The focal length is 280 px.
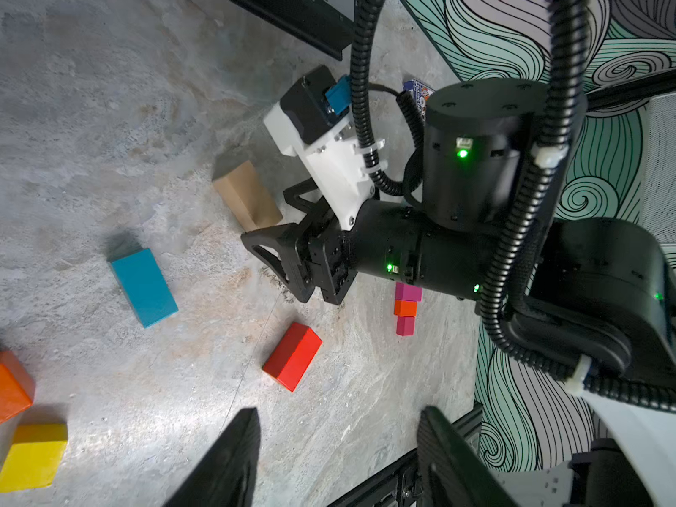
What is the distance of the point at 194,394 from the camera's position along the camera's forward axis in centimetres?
25.1

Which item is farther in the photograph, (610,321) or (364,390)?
(364,390)

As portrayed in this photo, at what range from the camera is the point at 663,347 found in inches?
5.37

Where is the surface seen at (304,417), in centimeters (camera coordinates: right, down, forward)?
(-4.1, 18.6, 34.0)

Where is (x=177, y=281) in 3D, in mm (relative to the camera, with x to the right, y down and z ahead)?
(-136, 22, 240)

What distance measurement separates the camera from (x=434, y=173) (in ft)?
0.500

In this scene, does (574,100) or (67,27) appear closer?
(574,100)

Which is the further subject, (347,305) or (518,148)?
(347,305)

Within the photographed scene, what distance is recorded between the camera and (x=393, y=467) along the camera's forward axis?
47.6cm

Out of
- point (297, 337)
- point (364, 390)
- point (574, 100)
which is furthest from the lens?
point (364, 390)

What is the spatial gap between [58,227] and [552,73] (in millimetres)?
282

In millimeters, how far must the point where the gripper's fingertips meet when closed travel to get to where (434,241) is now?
133

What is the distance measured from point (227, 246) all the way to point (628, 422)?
32.4 centimetres

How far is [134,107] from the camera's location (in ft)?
0.715

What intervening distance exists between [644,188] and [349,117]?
26.61 inches

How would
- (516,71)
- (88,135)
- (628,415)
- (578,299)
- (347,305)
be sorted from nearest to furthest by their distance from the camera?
(578,299) < (628,415) < (88,135) < (347,305) < (516,71)

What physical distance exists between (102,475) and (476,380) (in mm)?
823

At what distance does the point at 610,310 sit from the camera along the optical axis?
14.2 cm

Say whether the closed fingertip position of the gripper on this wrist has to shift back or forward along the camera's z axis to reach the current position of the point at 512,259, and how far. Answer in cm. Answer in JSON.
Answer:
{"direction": "forward", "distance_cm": 5.1}

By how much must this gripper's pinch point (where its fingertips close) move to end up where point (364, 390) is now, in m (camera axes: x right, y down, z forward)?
(0.039, 0.137, 0.322)

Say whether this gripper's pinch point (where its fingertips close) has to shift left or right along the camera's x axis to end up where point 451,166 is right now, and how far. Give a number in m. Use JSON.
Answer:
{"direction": "right", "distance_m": 0.057}

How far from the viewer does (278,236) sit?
0.226 meters

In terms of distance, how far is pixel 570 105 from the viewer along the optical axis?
0.348 feet

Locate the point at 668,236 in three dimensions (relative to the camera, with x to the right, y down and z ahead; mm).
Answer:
(600, -28, 518)

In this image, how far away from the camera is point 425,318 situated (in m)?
0.535

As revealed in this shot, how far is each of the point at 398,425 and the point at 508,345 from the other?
39.4 centimetres

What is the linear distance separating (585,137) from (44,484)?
99.8 cm
